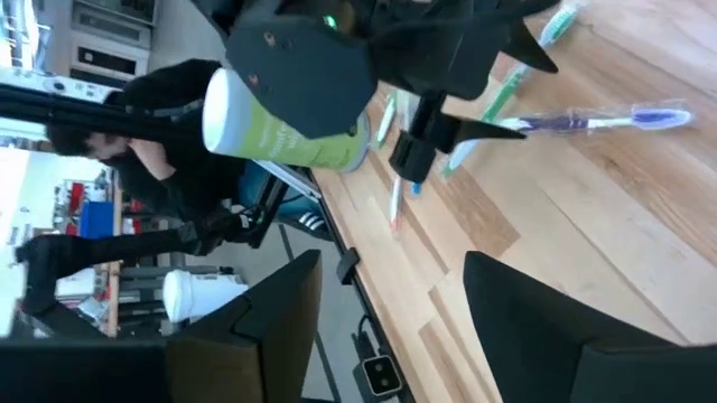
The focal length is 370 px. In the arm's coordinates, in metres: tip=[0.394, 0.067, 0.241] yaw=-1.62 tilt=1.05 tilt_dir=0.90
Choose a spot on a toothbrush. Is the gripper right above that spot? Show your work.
Toothbrush: at (561, 21)
Going straight down, the gripper lands at: (668, 265)
Error right in the picture ≈ -0.049 m
Error up in the picture ≈ 0.215 m
Picture right, in the arm's axes = (cos(yaw), sin(yaw)) = (cos(-1.62), sin(-1.62)) = (-0.049, -0.999)
Picture up, in the arm's axes = (-sin(yaw), cos(yaw)) = (0.999, -0.049)
Move = error right × picture right + error up × picture up = -0.049 × (-0.049, -0.999) + 0.215 × (0.999, -0.049) = (0.217, 0.038) m
Goal = tip + move = (0.394, 0.067) + (0.217, 0.038) = (0.611, 0.105) m
Distance to move = √(0.217² + 0.038²) = 0.220 m
Lined up (within 0.02 m)? 0.220 ≥ 0.02, so no
